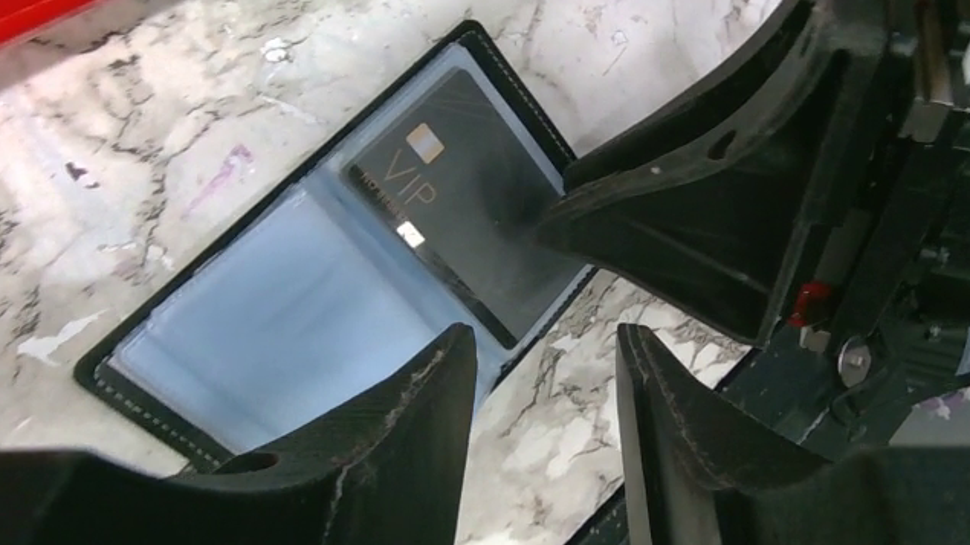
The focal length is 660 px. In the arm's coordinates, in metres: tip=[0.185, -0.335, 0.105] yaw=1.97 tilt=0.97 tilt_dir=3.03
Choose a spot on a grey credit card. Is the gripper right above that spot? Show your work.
Grey credit card: at (459, 190)
Going straight down, the gripper lands at: (411, 299)
Error right in the image ≈ 0.016 m
Error up in the image ≈ 0.036 m
Image right, in the arm's axes = (cos(yaw), sin(yaw)) = (cos(1.97), sin(1.97)) = (-0.389, 0.921)
Image up, in the arm's axes = (-sin(yaw), cos(yaw)) = (-0.921, -0.389)
Move = error right × image right + error up × image up = 0.016 × (-0.389, 0.921) + 0.036 × (-0.921, -0.389) = (-0.039, 0.001) m
New position = tip + move = (0.185, -0.335) + (-0.039, 0.001) = (0.146, -0.334) m
Length of the move = √((-0.039)² + 0.001²) = 0.039 m
Lined up (within 0.02 m)? 0.039 ≥ 0.02, so no
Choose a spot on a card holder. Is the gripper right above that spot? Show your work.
Card holder: at (382, 251)
Going straight down, the gripper lands at: (411, 299)
Error right in the image ≈ -0.010 m
Error up in the image ≈ 0.016 m
Image right, in the arm's axes = (cos(yaw), sin(yaw)) = (cos(1.97), sin(1.97)) = (-0.389, 0.921)
Image up, in the arm's axes = (-sin(yaw), cos(yaw)) = (-0.921, -0.389)
Move = error right × image right + error up × image up = -0.010 × (-0.389, 0.921) + 0.016 × (-0.921, -0.389) = (-0.011, -0.015) m
New position = tip + move = (0.185, -0.335) + (-0.011, -0.015) = (0.174, -0.350) m
Length of the move = √((-0.011)² + (-0.015)²) = 0.019 m
Lined up (within 0.02 m)? 0.019 < 0.02, so yes
